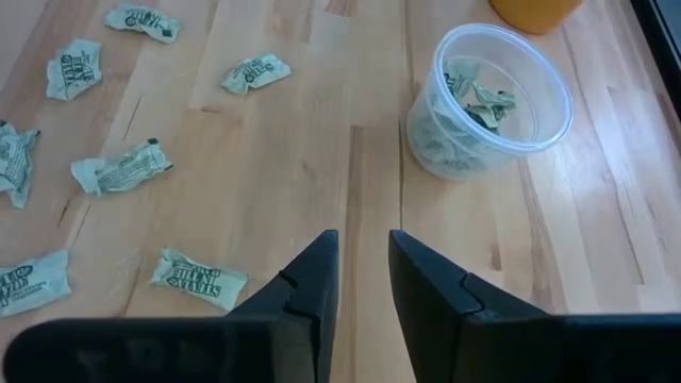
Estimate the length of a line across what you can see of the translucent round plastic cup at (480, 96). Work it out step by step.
Physical size: about 10.1 cm
Edges: (455, 28), (505, 162)
Apparent size = sqrt((505 - 455)^2 + (162 - 28)^2) = 143 px
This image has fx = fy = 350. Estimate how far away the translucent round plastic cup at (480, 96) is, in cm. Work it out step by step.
Distance = focal length * physical size / apparent size = 350 * 10.1 / 143 = 24.7 cm
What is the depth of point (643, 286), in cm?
30.2
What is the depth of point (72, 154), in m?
0.232
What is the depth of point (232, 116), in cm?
27.2
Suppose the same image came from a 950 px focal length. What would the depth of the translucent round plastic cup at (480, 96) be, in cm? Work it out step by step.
Distance = focal length * physical size / apparent size = 950 * 10.1 / 143 = 67.1 cm
